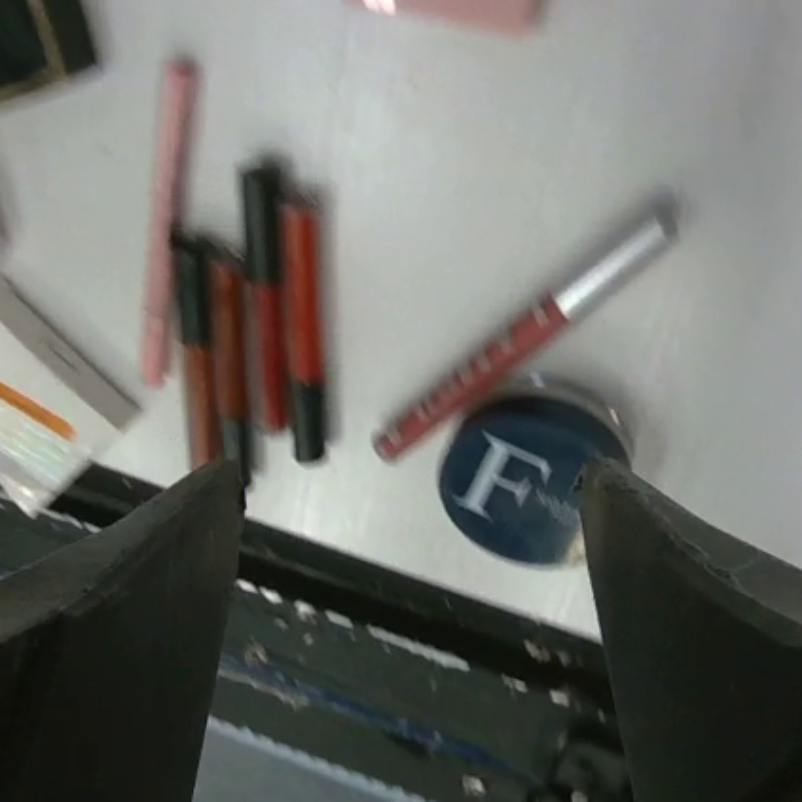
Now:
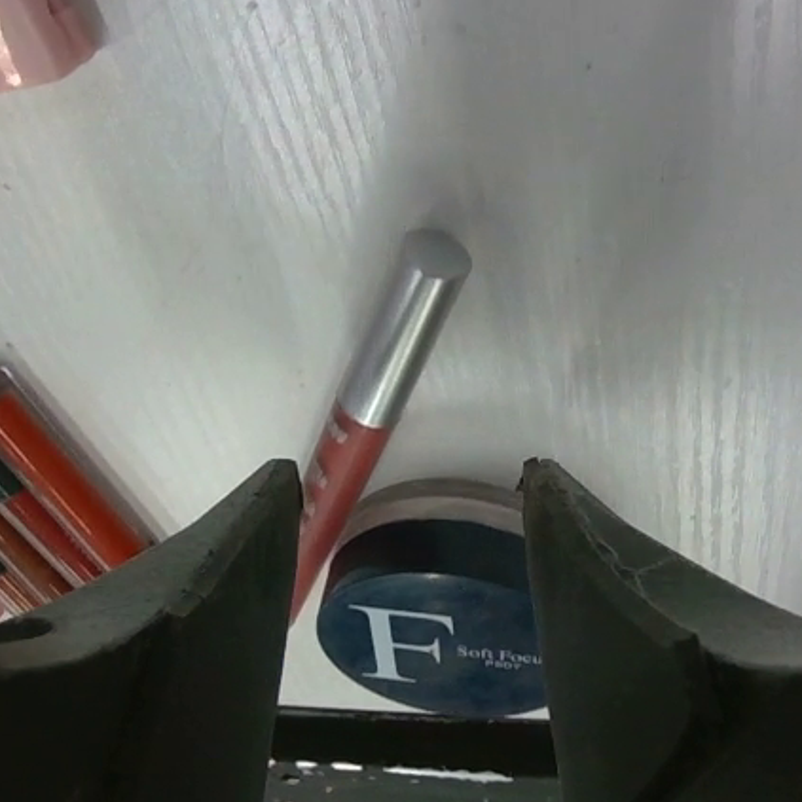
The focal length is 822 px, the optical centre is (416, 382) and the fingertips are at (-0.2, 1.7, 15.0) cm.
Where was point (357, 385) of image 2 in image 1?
[570, 285]
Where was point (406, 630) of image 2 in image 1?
[512, 468]
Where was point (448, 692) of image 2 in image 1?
[506, 535]
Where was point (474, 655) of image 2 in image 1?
[547, 505]
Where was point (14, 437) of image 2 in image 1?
[300, 241]
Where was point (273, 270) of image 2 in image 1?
[553, 193]
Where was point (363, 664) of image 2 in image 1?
[461, 489]
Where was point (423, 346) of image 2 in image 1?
[626, 275]
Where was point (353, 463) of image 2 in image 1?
[536, 339]
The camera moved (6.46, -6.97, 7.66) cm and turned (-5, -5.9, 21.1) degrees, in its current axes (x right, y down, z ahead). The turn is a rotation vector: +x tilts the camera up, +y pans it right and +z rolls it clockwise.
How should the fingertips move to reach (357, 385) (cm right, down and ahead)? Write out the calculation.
Match in image 1: (570, 285)
Lens distortion: small
With the camera's turn undone = (570, 285) rotated by (5, 5.9, -21.1) degrees = (600, 143)
Disparity in x = 600 − 357 = 243 px
Pixels from centre = 600 − 416 = 184 px
Depth = (focal length × move right − pixels from centre × move ahead) ÷ disparity = (822 × 6.46 − 184 × 7.66) ÷ 243 = (5310.12 − 1409.44) ÷ 243 = 3900.68 ÷ 243 = 16.1 cm
Right of the camera = (x − centre x) × depth ÷ focal length = (357 − 416) × 16.1 ÷ 822 = -1.2 cm
Down from the camera = (y − centre y) × depth ÷ focal length = (385 − 382) × 16.1 ÷ 822 = 0.1 cm
From the fingertips = (right, down, depth) − fingertips = (-1.2, 0.1, 16.1) − (-0.2, 1.7, 15.0) = (-1.0, -1.6, 1.1) cm
Between the fingers? no
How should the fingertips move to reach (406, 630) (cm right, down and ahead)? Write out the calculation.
Match in image 1: (512, 468)
Lens distortion: small
With the camera's turn undone = (512, 468) rotated by (5, 5.9, -21.1) degrees = (609, 342)
Disparity in y = 342 − 630 = -288 px
Pixels from centre = 342 − 382 = -40 px
Depth = (focal length × move down − pixels from centre × move ahead) ÷ disparity = (822 × (-6.97) − (-40) × 7.66) ÷ (-288) = (-5729.34 − (-306.4)) ÷ (-288) = -5422.94 ÷ (-288) = 18.8 cm
Right of the camera = (x − centre x) × depth ÷ focal length = (406 − 416) × 18.8 ÷ 822 = -0.2 cm
Down from the camera = (y − centre y) × depth ÷ focal length = (630 − 382) × 18.8 ÷ 822 = 5.7 cm
From the fingertips = (right, down, depth) − fingertips = (-0.2, 5.7, 18.8) − (-0.2, 1.7, 15.0) = (0.0, 4.0, 3.8) cm
Between the fingers? no
